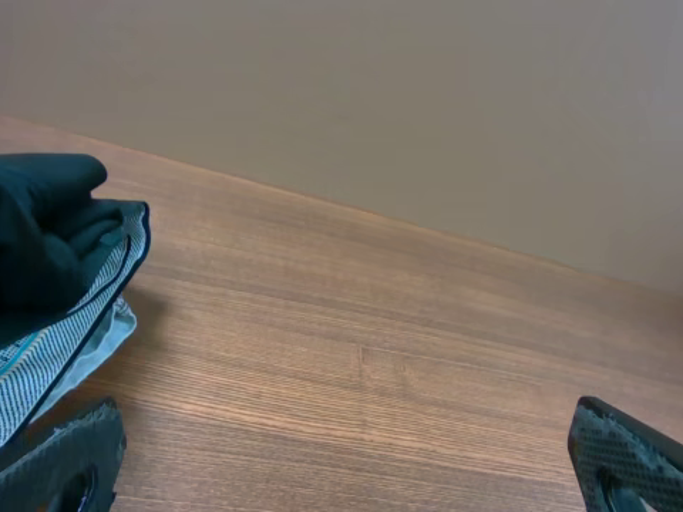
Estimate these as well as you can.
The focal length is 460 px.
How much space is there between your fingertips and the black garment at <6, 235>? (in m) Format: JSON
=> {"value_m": 0.163}
